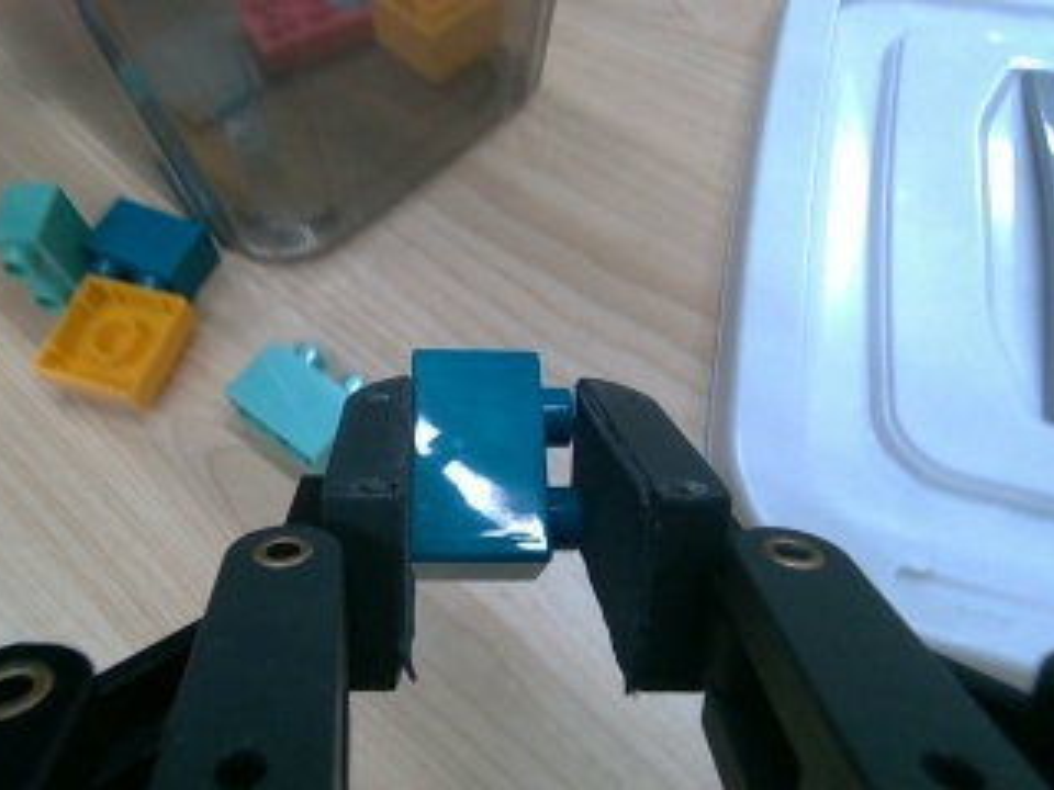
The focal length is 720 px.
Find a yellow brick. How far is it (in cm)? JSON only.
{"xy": [120, 337], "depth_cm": 19.7}
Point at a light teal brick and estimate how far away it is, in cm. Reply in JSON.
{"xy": [294, 406], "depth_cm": 17.5}
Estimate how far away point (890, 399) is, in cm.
17.3
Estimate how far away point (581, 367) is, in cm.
19.2
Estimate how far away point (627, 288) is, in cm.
20.3
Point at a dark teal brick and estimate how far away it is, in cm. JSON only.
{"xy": [482, 462], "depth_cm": 9.5}
